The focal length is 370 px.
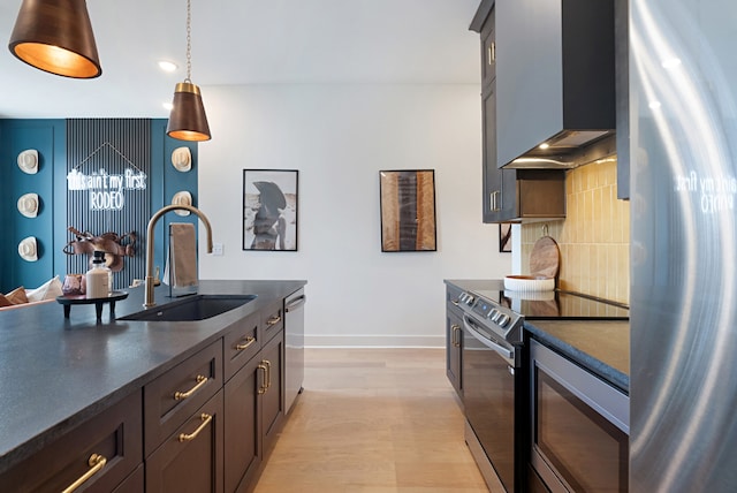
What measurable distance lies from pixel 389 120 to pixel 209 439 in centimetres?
370

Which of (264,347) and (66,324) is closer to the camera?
(66,324)

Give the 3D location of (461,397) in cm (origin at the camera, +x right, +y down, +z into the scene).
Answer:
(62, 101, 245)

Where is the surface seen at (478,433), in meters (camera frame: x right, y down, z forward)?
(0.56, 0.95, 1.87)

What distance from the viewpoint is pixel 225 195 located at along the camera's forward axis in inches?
165

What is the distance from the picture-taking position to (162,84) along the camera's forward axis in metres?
4.09

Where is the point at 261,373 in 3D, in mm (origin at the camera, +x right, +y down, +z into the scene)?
(-503, 601, 1745)

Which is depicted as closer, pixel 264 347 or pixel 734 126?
pixel 734 126

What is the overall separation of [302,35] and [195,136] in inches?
60.2

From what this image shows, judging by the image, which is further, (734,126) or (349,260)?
(349,260)

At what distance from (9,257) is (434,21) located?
246 inches

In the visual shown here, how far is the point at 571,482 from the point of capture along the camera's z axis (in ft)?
3.45

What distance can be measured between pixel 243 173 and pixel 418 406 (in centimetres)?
304

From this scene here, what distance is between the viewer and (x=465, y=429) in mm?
2166

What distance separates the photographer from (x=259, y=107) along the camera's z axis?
4.18 meters

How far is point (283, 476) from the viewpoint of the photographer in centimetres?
189

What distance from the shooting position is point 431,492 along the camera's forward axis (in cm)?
177

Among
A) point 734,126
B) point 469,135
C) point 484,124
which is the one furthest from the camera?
point 469,135

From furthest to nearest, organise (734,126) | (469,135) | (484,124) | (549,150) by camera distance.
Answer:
(469,135) > (484,124) > (549,150) > (734,126)

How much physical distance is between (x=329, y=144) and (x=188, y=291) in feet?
8.45

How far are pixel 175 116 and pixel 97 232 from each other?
4063 millimetres

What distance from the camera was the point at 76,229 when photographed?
509 cm

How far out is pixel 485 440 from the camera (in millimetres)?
1762
